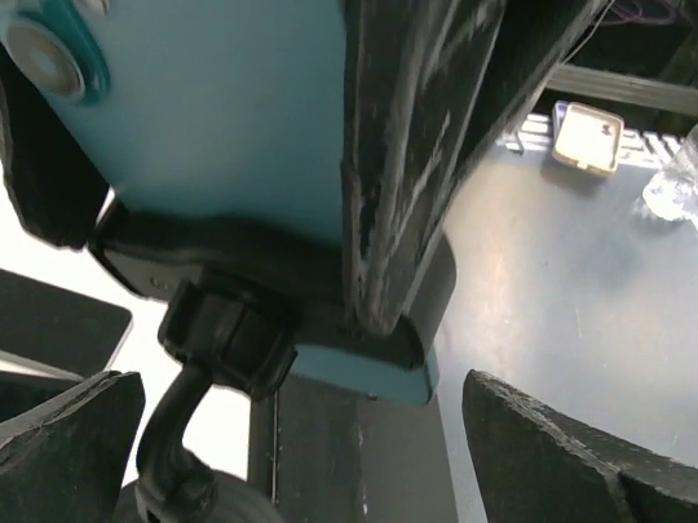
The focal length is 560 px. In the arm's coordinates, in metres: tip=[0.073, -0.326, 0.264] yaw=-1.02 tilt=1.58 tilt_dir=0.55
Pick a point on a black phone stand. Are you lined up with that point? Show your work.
Black phone stand: at (180, 453)
Spot straight below the gripper: (298, 385)
Error right in the image ~ -0.027 m
Error up in the image ~ -0.027 m
Image right, in the arm's axes = (cos(yaw), sin(yaw)) = (cos(-1.02), sin(-1.02)) = (0.523, -0.852)
Image up, in the arm's axes = (-sin(yaw), cos(yaw)) = (0.852, 0.523)
Move = error right * image right + error up * image up = -0.027 * (0.523, -0.852) + (-0.027) * (0.852, 0.523) = (-0.037, 0.009) m
Goal = tip + move = (0.073, -0.326) + (-0.037, 0.009) = (0.036, -0.317) m
Length of the move = sqrt((-0.037)**2 + 0.009**2) = 0.038 m
Lined up (within 0.02 m)? 0.038 >= 0.02, so no
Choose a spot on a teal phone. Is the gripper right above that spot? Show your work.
Teal phone: at (202, 116)
Spot straight below the gripper: (298, 385)
Error right in the image ~ -0.028 m
Error up in the image ~ 0.001 m
Image right, in the arm's axes = (cos(yaw), sin(yaw)) = (cos(-1.02), sin(-1.02)) = (0.523, -0.852)
Image up, in the arm's axes = (-sin(yaw), cos(yaw)) = (0.852, 0.523)
Move = error right * image right + error up * image up = -0.028 * (0.523, -0.852) + 0.001 * (0.852, 0.523) = (-0.014, 0.024) m
Goal = tip + move = (0.073, -0.326) + (-0.014, 0.024) = (0.059, -0.302) m
Length of the move = sqrt((-0.014)**2 + 0.024**2) = 0.028 m
Lined up (within 0.02 m)? 0.028 >= 0.02, so no
